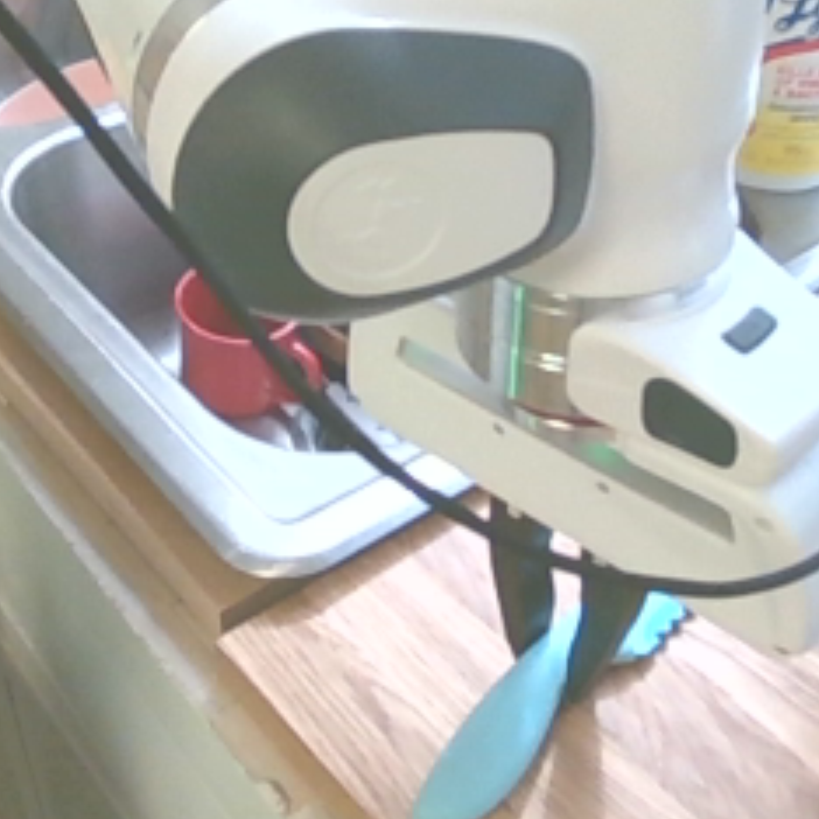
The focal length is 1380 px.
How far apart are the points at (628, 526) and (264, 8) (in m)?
0.224
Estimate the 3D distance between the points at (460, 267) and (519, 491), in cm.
16.6
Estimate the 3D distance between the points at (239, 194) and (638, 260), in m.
0.125
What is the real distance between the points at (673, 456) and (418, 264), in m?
0.118
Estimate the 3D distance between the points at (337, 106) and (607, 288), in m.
0.114
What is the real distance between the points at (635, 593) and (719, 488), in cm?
9.1
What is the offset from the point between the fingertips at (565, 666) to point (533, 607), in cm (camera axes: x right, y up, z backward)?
-1.4, 2.6, 0.8
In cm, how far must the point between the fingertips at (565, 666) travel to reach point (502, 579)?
4.9
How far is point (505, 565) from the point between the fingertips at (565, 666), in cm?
5.6
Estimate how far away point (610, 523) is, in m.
0.467
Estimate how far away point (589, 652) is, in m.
0.521
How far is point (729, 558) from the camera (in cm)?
43.3
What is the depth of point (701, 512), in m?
0.437
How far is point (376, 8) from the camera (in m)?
0.334
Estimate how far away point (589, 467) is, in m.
0.463
